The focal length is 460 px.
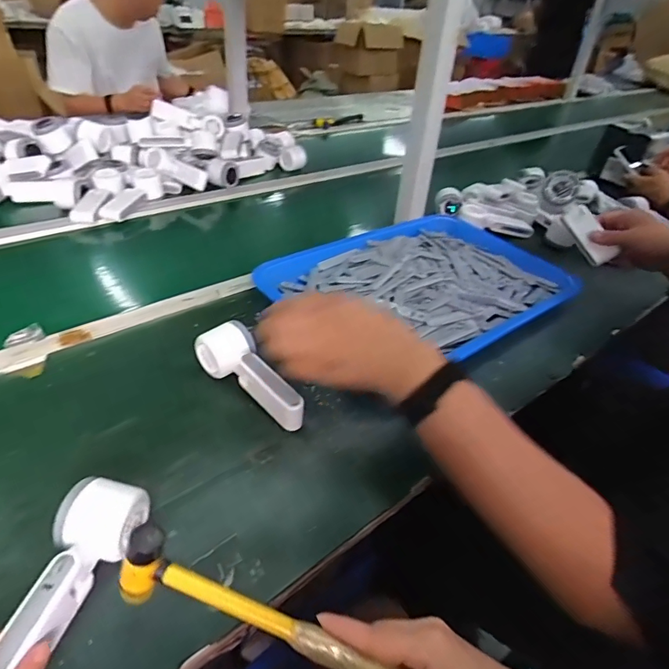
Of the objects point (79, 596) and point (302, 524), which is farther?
point (302, 524)

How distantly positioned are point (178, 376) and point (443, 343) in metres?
0.35

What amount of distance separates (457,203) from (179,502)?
0.81 m

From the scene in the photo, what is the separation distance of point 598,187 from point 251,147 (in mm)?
861

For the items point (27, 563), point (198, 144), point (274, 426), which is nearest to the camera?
point (27, 563)

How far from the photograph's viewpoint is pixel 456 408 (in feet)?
1.34

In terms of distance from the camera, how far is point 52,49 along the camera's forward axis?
1.56 m

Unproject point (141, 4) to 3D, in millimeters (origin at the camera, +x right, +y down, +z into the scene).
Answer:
(-633, -1086, 1505)

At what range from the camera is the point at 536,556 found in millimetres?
384

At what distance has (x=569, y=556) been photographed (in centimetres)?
36.8

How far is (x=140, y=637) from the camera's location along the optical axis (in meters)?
0.36

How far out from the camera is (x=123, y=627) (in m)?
0.36

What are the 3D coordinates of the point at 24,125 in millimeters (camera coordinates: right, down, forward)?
(-645, -435, 952)

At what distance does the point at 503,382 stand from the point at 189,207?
31.71 inches

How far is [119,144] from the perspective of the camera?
1.09m

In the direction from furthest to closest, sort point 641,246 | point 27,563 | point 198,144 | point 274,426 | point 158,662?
point 198,144, point 641,246, point 274,426, point 27,563, point 158,662

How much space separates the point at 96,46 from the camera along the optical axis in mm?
1567

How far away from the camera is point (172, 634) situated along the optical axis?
365mm

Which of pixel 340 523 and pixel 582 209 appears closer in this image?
pixel 340 523

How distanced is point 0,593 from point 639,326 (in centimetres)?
97.5

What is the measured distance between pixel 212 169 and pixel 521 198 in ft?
2.24

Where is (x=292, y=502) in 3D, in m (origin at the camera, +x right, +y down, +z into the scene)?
(-0.043, 0.171, 0.464)

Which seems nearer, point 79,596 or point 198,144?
point 79,596
